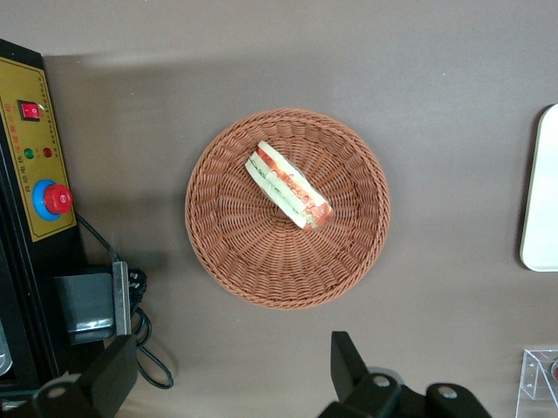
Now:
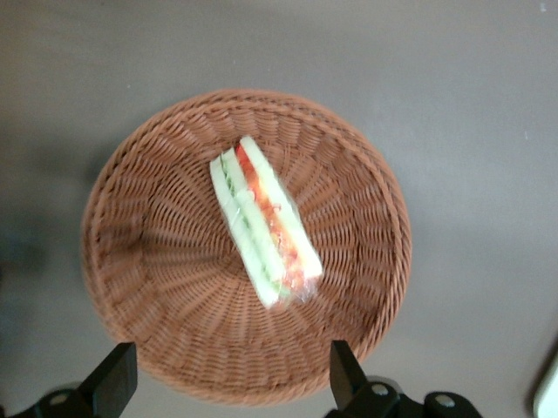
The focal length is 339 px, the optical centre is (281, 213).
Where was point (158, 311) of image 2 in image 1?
[243, 265]
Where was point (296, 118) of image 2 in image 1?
[285, 120]
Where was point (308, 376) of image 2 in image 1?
[348, 275]
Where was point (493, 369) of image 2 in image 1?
[481, 238]
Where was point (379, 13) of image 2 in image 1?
[316, 34]
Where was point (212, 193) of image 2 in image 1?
[252, 182]
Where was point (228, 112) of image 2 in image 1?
[246, 131]
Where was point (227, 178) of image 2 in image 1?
[258, 169]
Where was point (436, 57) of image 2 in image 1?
[362, 46]
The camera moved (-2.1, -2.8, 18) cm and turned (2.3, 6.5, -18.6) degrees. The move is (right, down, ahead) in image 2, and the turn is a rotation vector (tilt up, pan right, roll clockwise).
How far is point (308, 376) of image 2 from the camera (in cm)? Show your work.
Match in image 1: (348, 275)
Lens distortion: small
Without the rotation = (348, 275) rotated by (-2.3, -6.5, 18.6) degrees = (285, 300)
Disparity in y = 300 - 376 = -76 px
Pixels from centre = 300 - 213 = 87 px
Depth = (focal length * move down - pixels from centre * move ahead) / disparity = (339 * (-2.8) - 87 * 18) / (-76) = (-949.2 - 1566) / (-76) = -2515.2 / (-76) = 33.1 cm
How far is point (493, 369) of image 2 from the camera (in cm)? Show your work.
Match in image 1: (481, 238)
Lens distortion: small
Without the rotation = (481, 238) rotated by (-2.3, -6.5, 18.6) degrees = (415, 303)
Disparity in x = 415 - 493 = -78 px
Pixels from centre = 415 - 281 = 134 px
Depth = (focal length * move right - pixels from centre * move ahead) / disparity = (339 * (-2.1) - 134 * 18) / (-78) = (-711.9 - 2412) / (-78) = -3123.9 / (-78) = 40.1 cm
